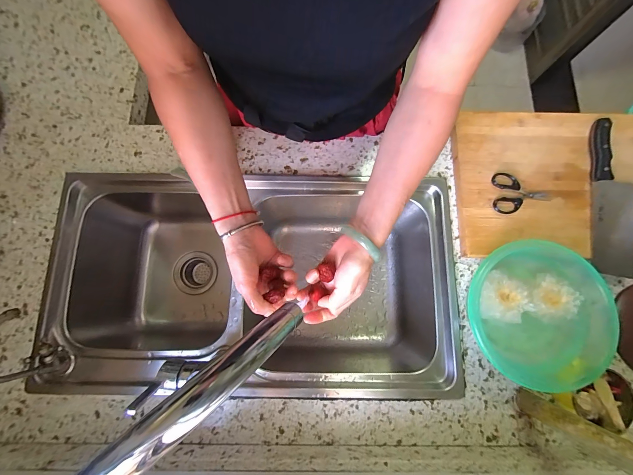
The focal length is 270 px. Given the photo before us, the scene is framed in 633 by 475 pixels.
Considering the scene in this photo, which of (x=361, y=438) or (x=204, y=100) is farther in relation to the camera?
(x=361, y=438)

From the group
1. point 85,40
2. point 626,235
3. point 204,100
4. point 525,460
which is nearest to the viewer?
point 204,100

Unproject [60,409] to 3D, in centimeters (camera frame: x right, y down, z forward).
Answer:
(-42.9, 28.7, 45.7)

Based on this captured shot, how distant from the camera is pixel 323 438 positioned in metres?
0.456

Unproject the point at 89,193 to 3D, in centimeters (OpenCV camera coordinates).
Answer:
(-45.8, -8.8, 54.9)

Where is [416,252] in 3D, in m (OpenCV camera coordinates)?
(0.217, 0.033, 0.596)

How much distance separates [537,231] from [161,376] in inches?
26.25

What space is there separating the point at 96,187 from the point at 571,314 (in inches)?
34.63

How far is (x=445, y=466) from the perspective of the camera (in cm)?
41.4

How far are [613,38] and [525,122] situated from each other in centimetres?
186.3

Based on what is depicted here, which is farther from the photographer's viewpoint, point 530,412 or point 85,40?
point 85,40

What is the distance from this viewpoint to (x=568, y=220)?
19.90 inches

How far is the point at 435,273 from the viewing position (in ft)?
1.695

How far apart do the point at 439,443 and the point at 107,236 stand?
0.757 m

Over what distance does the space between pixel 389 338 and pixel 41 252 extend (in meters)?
0.734

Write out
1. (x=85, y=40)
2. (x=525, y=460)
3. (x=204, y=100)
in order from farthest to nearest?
(x=85, y=40) → (x=525, y=460) → (x=204, y=100)

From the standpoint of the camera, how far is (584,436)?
0.340 meters

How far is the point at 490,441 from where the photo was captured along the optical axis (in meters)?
0.454

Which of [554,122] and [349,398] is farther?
[554,122]

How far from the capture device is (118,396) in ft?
1.541

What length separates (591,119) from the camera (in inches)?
20.96

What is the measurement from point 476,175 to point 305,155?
33.1 centimetres

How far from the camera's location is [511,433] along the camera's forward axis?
0.458m
